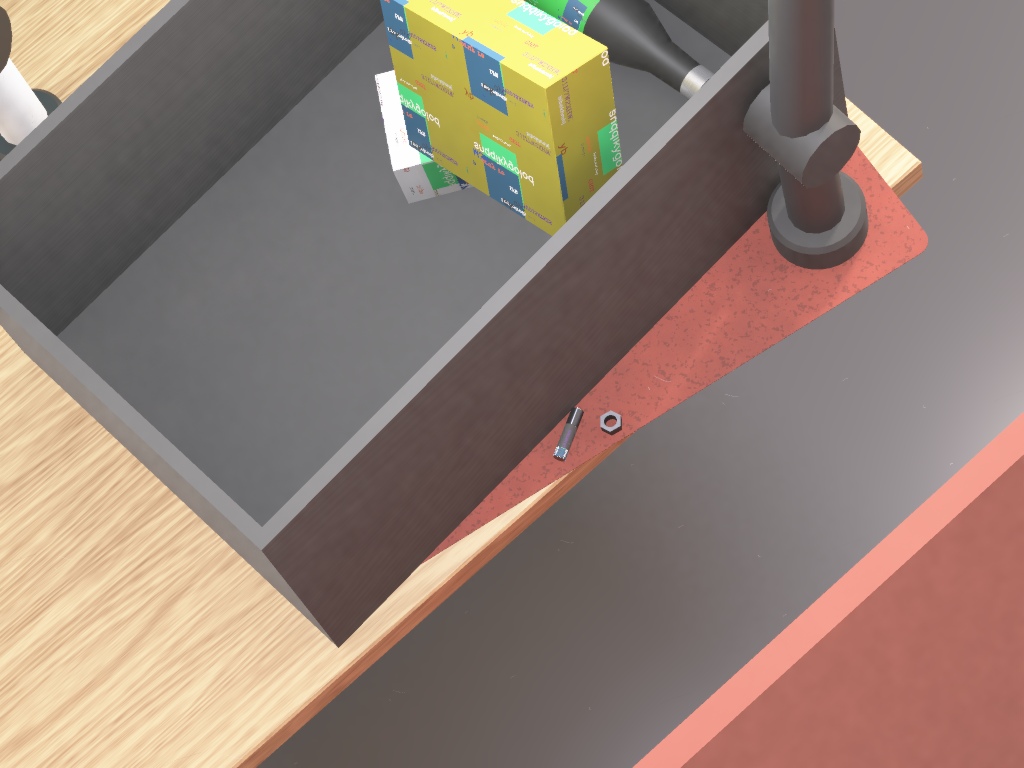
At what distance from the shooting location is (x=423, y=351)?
2135mm

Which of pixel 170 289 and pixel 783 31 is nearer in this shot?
pixel 783 31

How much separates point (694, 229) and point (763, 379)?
1.038 metres

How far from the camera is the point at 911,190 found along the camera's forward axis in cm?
313.4

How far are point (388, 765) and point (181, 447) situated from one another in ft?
3.001

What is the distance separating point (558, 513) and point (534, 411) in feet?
3.340

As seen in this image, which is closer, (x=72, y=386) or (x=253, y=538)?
(x=253, y=538)

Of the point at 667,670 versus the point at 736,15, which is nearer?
the point at 736,15

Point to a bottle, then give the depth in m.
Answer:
(631, 38), 2.160 m

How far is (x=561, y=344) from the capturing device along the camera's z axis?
78.80 inches

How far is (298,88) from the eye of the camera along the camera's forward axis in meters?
2.245

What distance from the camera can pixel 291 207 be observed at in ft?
7.272

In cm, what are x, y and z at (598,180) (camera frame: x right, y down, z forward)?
(6.6, -15.6, 199.6)

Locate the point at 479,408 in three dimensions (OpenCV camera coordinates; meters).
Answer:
(-0.025, 0.019, 1.966)

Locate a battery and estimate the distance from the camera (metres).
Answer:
[568,434], 2.071 metres

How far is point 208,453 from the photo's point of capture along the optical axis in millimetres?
2135

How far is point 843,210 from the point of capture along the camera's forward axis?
2073mm

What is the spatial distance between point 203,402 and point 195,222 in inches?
6.74

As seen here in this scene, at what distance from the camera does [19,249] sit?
2096 mm
